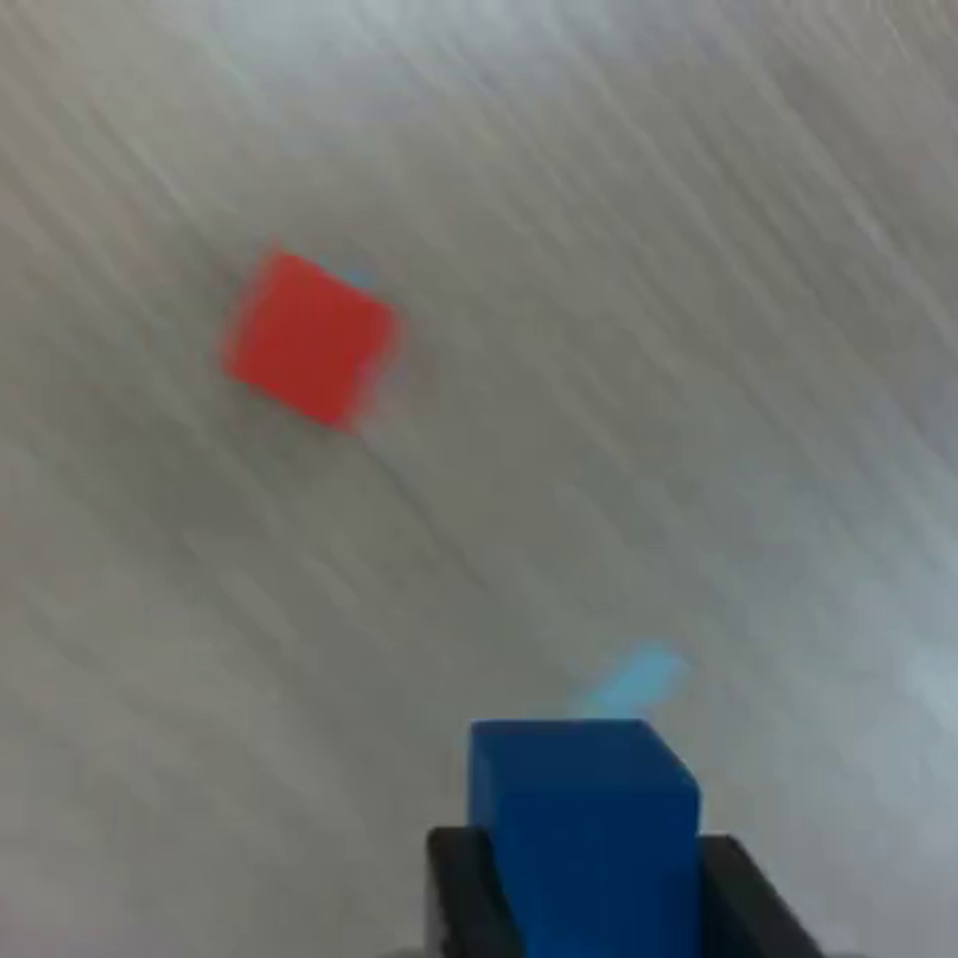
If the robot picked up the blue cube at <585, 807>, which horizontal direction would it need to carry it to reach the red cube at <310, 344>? left
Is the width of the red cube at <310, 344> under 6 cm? yes
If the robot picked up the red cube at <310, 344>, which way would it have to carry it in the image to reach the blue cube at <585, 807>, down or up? down
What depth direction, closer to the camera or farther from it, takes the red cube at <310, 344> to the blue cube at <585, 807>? closer
